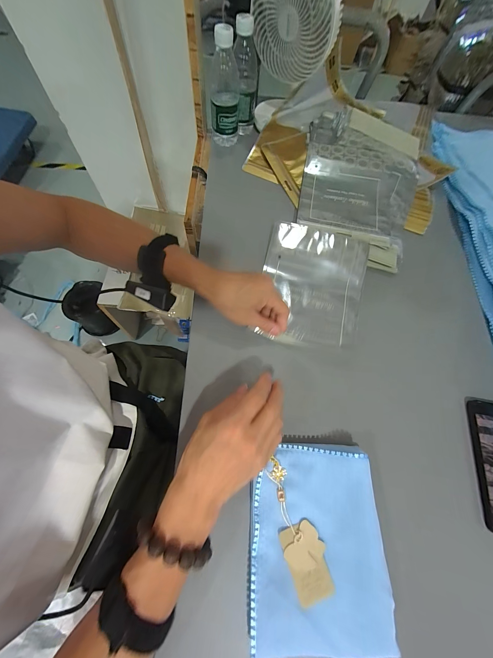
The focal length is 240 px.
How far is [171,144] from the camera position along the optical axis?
0.61 metres

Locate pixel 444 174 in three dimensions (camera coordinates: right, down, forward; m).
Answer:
(0.434, -0.337, 0.536)

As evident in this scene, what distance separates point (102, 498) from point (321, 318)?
0.43 metres

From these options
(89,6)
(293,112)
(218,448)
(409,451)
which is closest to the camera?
(218,448)

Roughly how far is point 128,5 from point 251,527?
2.749ft

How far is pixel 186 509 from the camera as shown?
23.3 cm

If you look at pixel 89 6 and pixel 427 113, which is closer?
pixel 89 6

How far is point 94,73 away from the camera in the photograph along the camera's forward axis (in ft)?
1.58

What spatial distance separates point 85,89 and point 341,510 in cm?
86.6

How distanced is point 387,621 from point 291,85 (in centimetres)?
85.4

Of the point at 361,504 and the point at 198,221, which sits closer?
the point at 361,504

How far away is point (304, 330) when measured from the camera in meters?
0.41

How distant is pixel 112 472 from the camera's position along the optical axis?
37.1 centimetres

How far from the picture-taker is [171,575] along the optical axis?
218 mm

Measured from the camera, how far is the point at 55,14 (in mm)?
416

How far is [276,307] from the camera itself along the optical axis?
34.5 centimetres

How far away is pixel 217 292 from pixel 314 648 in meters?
0.40

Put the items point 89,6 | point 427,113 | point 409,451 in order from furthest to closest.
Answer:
point 427,113 > point 89,6 > point 409,451

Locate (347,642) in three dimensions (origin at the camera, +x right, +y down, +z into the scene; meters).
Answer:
(0.102, 0.315, 0.246)

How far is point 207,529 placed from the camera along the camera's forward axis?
23.8 centimetres

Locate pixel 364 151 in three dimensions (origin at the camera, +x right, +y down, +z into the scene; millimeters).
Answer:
(250, -377, 520)

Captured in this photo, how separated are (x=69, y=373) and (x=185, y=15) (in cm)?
59.7

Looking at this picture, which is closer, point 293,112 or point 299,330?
point 299,330
